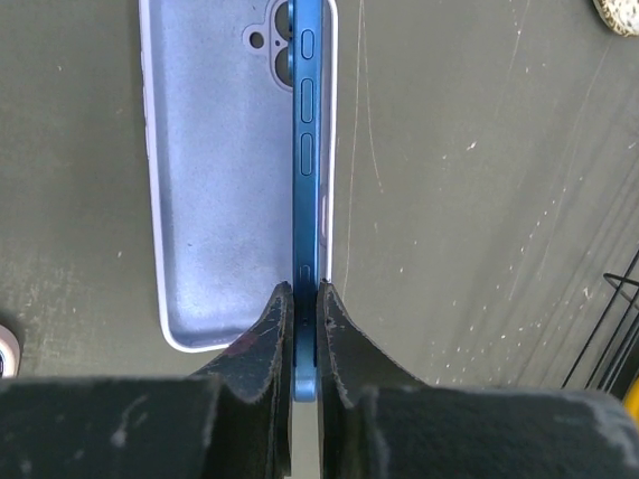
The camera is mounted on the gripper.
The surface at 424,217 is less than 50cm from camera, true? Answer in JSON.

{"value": true}

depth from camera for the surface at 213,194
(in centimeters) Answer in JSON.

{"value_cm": 18.1}

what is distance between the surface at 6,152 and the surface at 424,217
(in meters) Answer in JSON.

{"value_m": 0.186}

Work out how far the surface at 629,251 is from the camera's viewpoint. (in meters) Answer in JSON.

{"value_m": 0.326}

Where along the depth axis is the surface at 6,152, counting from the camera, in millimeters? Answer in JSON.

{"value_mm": 149}

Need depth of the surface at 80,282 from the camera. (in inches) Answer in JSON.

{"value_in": 6.7}

